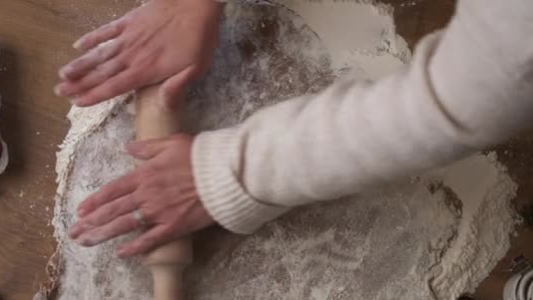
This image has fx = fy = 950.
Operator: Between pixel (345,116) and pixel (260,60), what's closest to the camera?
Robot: pixel (345,116)
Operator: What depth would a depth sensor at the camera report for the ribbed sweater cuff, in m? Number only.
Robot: 0.793
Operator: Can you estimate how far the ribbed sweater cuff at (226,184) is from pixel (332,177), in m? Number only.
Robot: 0.095
